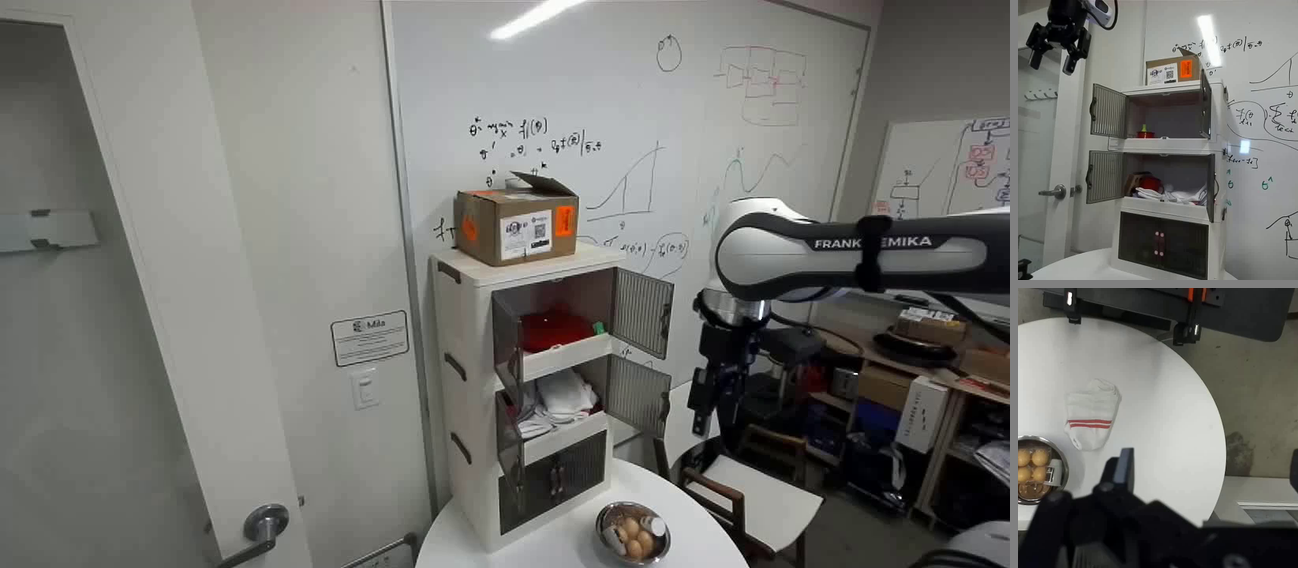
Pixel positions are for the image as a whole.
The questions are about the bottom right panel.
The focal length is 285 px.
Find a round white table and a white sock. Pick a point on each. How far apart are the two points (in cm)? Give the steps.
Round white table: pixel (1165, 424), depth ≈ 84.8 cm
White sock: pixel (1088, 404), depth ≈ 77.6 cm
Gap in the image plane ≈ 21.6 cm
Depth gap = 84.8 - 77.6 = 7.2 cm
Total distance = √(gap in the image plane² + depth gap²) = √(21.6² + 7.2²) = 22.8 cm
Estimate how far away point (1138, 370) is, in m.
0.791
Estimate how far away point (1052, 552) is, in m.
0.083
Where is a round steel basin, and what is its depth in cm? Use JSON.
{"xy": [1028, 442], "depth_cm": 77.7}
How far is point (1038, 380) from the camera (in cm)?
75.6
